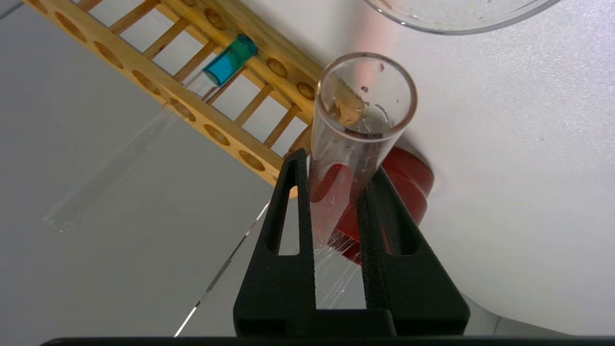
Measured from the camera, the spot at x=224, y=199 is 16.3 in away.
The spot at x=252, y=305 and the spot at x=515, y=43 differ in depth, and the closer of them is the spot at x=252, y=305.
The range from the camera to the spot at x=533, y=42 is 5.5 in.
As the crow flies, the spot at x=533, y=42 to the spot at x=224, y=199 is 14.1 in.
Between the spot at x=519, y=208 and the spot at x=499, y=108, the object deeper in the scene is the spot at x=519, y=208.
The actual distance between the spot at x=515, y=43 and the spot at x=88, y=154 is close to 16.9 in.
